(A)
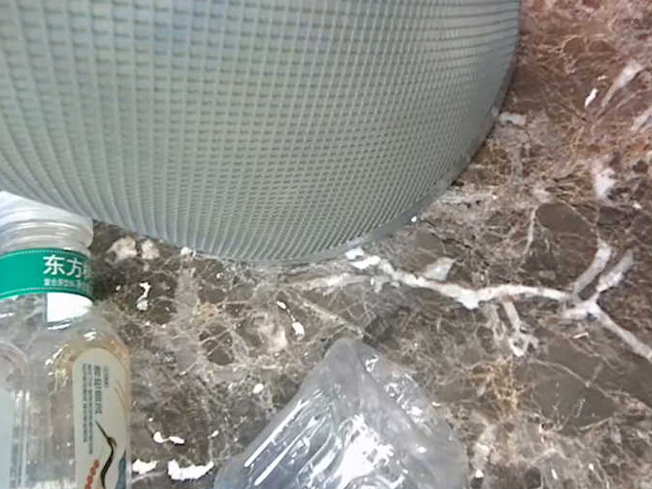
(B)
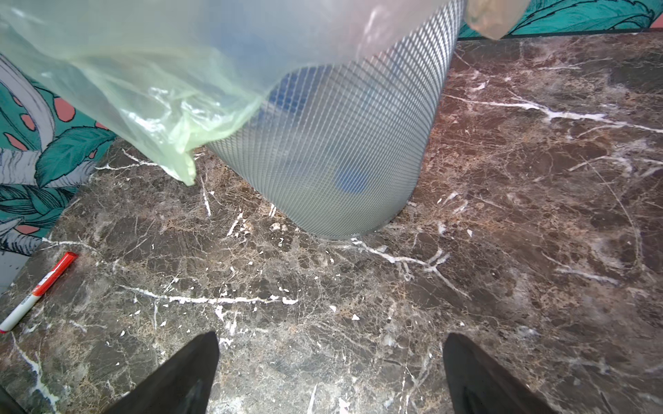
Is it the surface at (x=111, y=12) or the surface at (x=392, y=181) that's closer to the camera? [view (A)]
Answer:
The surface at (x=111, y=12)
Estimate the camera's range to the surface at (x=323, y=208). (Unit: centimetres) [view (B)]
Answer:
Around 22.2 cm
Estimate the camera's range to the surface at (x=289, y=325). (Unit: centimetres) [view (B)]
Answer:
Around 28.5 cm
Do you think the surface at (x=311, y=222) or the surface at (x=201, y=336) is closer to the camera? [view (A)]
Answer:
The surface at (x=311, y=222)
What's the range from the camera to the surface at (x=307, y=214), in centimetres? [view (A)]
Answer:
Around 23.0 cm
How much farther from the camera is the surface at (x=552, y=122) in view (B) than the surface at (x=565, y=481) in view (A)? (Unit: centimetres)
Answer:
6.6 cm
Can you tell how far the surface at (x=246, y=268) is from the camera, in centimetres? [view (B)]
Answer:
Around 33.0 cm
